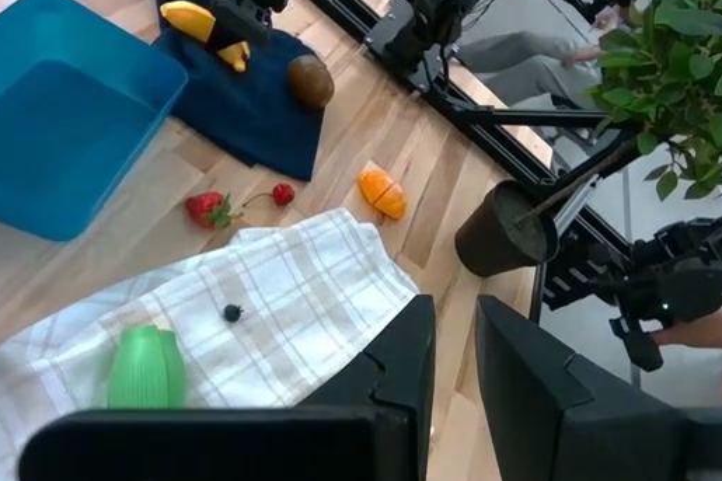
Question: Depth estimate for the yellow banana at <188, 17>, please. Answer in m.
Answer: It's roughly 0.453 meters from the lens.

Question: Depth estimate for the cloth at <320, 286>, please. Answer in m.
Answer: It's roughly 0.456 meters from the lens.

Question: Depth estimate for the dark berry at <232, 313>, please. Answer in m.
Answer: It's roughly 0.378 meters from the lens.

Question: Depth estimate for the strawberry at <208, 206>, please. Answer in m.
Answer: It's roughly 0.413 meters from the lens.

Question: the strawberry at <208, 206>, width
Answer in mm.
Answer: Maybe 36 millimeters.

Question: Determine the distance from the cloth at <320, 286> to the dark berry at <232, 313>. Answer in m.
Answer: About 0.097 meters, straight-line.

